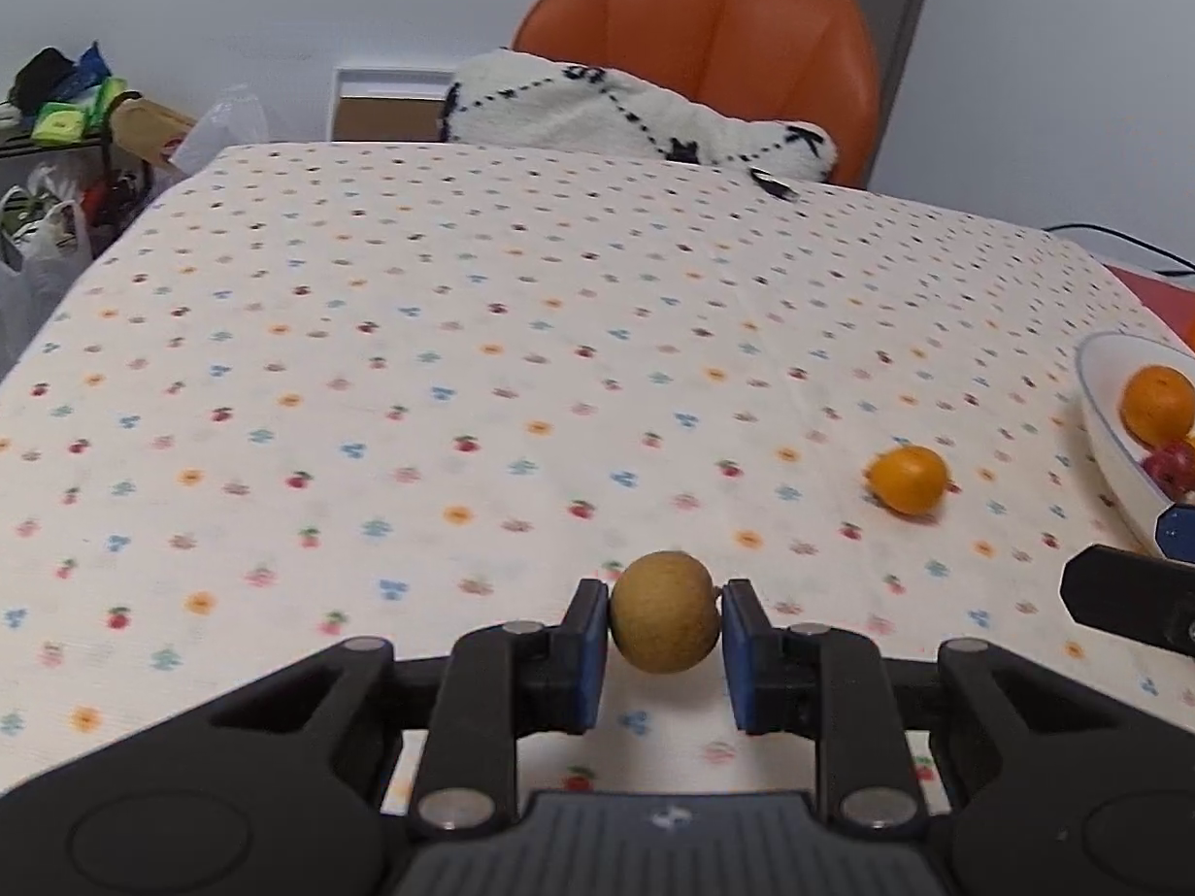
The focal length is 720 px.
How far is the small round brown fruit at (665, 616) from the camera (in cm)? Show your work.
Actual size ≈ 2.7 cm
Edges: (665, 551), (665, 675)
Size in pixels = 675 - 551 = 124 px
Depth = focal length × actual size / size in pixels = 720 × 2.7 / 124 = 15.7 cm
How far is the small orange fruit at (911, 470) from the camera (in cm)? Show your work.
Actual size ≈ 2.6 cm
Edges: (888, 511), (926, 446)
Size in pixels = √((926 - 888)² + (511 - 446)²) = 75 px
Depth = focal length × actual size / size in pixels = 720 × 2.6 / 75 = 25.0 cm
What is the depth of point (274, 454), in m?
0.208
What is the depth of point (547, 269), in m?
0.336
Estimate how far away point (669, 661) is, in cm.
14.7
